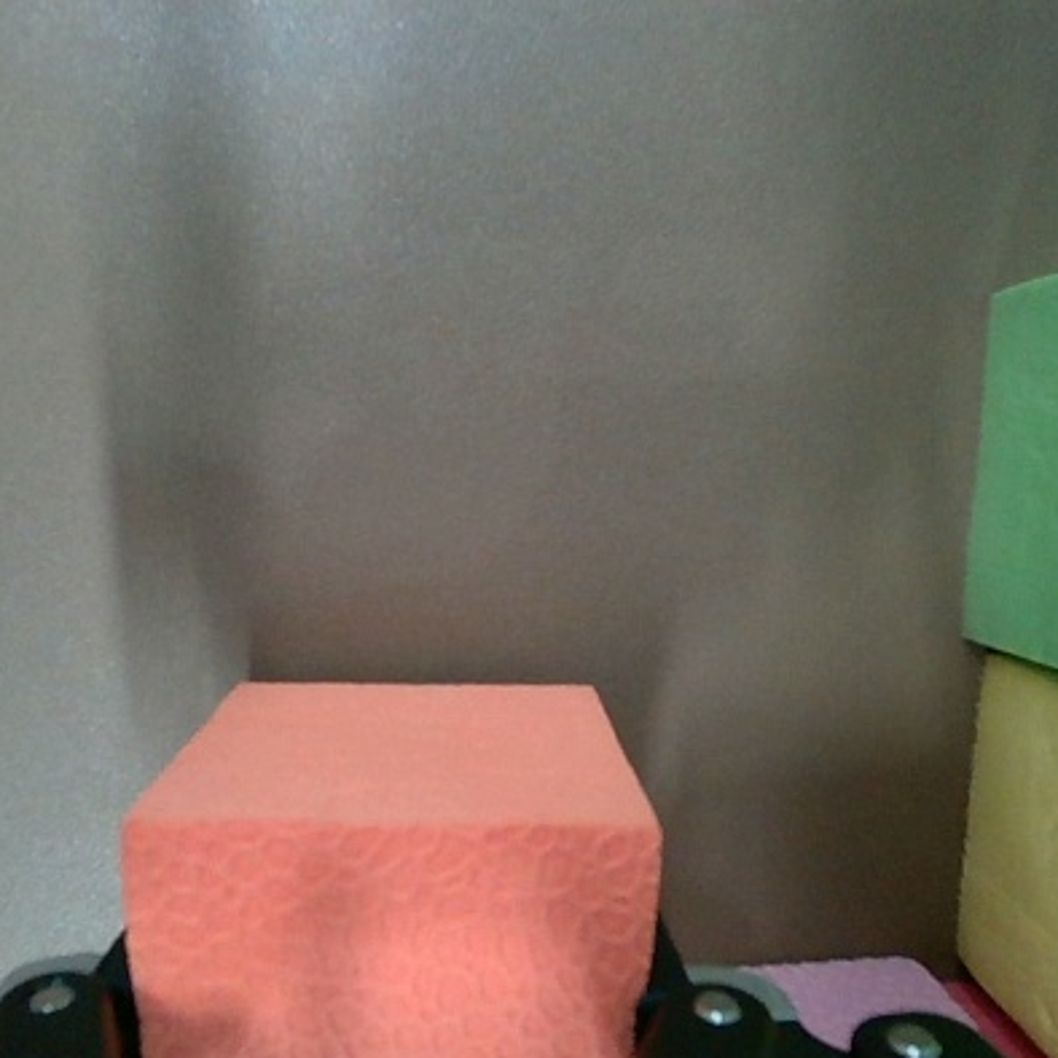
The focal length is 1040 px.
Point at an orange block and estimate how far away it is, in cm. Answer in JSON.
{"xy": [390, 884], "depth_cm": 11.4}
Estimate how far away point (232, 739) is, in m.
0.140
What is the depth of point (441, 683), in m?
0.180
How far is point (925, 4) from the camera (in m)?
0.169
